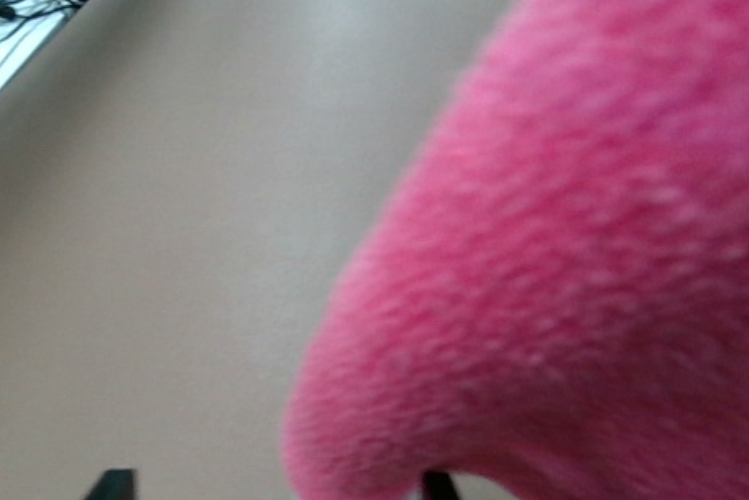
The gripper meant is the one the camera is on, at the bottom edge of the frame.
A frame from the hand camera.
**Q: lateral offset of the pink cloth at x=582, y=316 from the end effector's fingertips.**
0.042m right.

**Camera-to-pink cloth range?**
0.077m.

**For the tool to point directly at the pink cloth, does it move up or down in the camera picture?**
Up.

